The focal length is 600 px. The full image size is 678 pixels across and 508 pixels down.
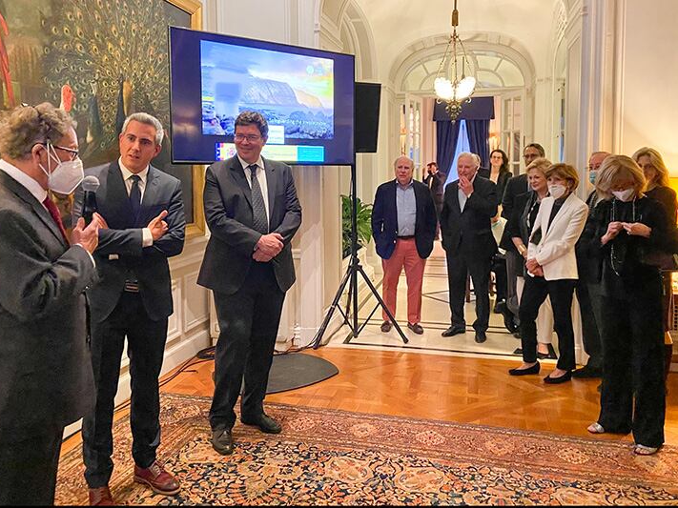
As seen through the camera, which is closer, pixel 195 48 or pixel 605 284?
pixel 605 284

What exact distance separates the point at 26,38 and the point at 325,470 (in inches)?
95.8

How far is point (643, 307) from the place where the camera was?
2.84 m

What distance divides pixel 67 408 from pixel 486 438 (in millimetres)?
2104

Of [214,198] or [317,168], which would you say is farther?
[317,168]

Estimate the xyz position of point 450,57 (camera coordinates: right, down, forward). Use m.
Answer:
(1.85, -3.25, 9.94)

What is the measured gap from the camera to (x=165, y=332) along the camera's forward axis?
256cm

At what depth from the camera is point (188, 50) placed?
377 cm

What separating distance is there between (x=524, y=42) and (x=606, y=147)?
5.51 meters

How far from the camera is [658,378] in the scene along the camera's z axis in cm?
284

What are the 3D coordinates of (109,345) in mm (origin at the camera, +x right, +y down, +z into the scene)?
(-919, 366, 2395)

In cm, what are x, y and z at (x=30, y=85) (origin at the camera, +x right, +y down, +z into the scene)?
(-146, -80, 282)

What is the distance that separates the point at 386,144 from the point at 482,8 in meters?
2.33

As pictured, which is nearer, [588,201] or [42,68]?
[42,68]

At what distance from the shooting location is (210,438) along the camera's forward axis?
306 cm

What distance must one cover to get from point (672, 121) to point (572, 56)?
1.00 metres

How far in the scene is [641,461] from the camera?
282 cm

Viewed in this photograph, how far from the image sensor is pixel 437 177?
297 inches

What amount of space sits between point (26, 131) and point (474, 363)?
353cm

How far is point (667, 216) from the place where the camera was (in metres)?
2.85

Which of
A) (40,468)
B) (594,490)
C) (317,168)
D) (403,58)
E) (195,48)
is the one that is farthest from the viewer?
(403,58)

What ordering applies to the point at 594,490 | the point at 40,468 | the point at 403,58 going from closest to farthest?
1. the point at 40,468
2. the point at 594,490
3. the point at 403,58

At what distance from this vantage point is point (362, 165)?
8.38 meters
